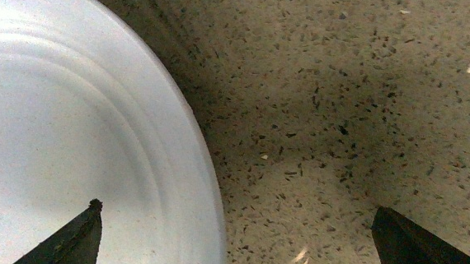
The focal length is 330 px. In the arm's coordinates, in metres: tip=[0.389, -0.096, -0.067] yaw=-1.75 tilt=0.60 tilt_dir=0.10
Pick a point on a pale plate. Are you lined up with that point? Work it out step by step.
Pale plate: pixel (50, 131)
Where the gripper would land, going straight down: (239, 204)
Offset right in the image ≈ -0.076 m
Offset up in the image ≈ 0.028 m
Image right, in the arm's axes = (cos(yaw), sin(yaw)) = (cos(-1.75), sin(-1.75)) = (-0.178, -0.984)
Image up, in the arm's axes = (-sin(yaw), cos(yaw)) = (0.984, -0.178)
Move = offset right * image right + offset up * image up = -0.076 * (-0.178, -0.984) + 0.028 * (0.984, -0.178) = (0.041, 0.070) m
Goal = tip + move = (0.389, -0.096) + (0.041, 0.070) = (0.430, -0.026) m
Distance to move = sqrt(0.041^2 + 0.070^2) = 0.081 m
Lined up (within 0.02 m)? 0.081 >= 0.02, so no
